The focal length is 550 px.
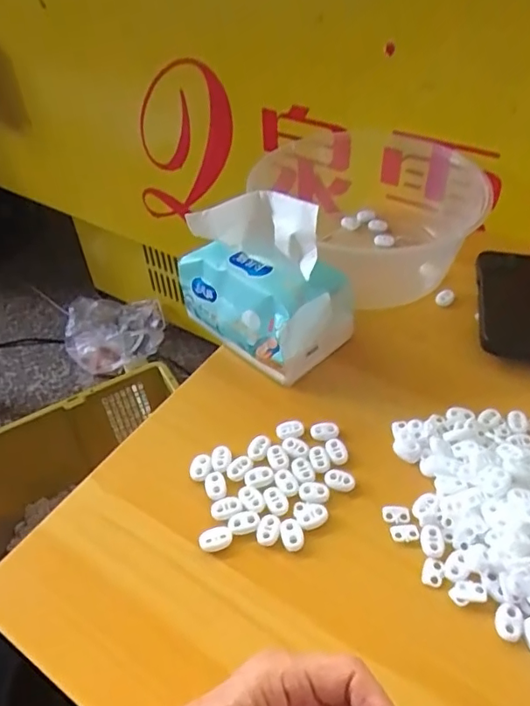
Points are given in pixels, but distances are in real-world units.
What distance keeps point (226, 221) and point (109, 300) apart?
0.880 meters

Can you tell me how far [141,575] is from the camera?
1.237 ft

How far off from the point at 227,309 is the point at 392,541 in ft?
0.781

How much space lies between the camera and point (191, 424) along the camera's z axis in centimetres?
46.8

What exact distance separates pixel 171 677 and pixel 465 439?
0.864 feet

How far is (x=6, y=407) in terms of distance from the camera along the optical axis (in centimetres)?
119.8

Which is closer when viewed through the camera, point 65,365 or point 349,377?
point 349,377

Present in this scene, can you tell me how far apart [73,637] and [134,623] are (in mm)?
39

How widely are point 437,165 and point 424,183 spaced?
0.029 metres

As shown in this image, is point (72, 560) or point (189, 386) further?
point (189, 386)

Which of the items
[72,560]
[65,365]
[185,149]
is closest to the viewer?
[72,560]

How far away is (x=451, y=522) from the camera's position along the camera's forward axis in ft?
1.229

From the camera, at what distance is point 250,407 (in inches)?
18.37

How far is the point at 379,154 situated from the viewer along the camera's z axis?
65.0 cm

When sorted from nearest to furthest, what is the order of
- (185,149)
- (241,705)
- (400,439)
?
1. (241,705)
2. (400,439)
3. (185,149)

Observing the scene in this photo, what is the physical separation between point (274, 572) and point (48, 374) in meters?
0.997

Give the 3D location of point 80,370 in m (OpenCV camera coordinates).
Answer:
(-0.412, 0.038, 1.215)

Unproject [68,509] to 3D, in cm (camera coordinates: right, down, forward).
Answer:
(-14.7, 11.8, 40.9)

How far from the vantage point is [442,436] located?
42.2 centimetres

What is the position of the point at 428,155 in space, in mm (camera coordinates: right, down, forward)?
(185, -223, 615)

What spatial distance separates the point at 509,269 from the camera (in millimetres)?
573

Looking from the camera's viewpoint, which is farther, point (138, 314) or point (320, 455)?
point (138, 314)

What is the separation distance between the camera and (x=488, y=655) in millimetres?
328
